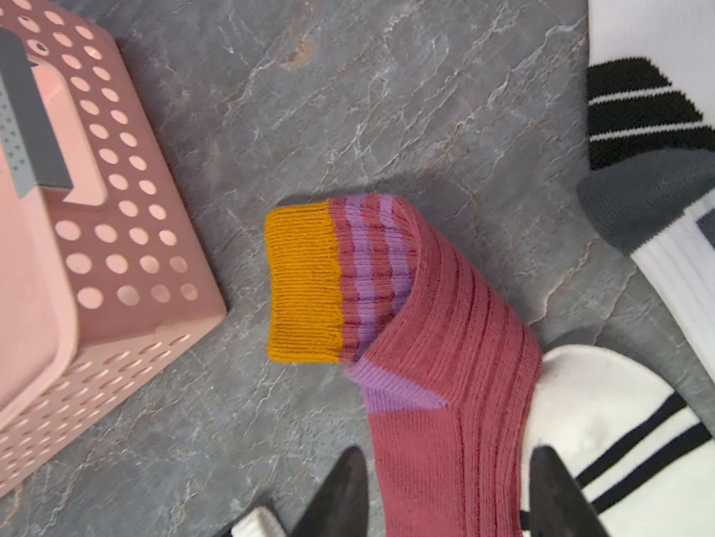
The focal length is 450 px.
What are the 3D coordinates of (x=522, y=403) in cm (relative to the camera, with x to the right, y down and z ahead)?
(6.6, 4.9, 17.4)

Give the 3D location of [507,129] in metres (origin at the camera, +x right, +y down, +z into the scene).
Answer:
(0.067, -0.058, 0.187)

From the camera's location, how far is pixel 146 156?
0.887 feet

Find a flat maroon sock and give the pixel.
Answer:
(445, 359)

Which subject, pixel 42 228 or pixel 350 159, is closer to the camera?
pixel 42 228

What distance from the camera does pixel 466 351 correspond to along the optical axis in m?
0.18

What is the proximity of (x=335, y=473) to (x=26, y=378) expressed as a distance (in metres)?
0.33

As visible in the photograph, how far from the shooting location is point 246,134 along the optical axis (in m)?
0.26

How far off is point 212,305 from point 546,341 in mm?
170

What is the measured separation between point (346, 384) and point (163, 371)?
0.12 m

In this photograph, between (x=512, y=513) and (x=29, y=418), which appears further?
(x=29, y=418)

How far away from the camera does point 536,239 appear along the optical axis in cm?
18.2

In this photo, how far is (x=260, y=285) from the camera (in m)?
0.26

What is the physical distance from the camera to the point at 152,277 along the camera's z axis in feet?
0.76

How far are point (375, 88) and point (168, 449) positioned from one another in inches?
8.63

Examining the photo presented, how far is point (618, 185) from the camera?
14.8 cm

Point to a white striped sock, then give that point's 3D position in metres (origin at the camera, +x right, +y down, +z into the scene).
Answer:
[646, 497], at (0.112, 0.082, 0.163)

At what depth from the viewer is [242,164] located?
10.25 inches

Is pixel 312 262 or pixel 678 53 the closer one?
pixel 678 53
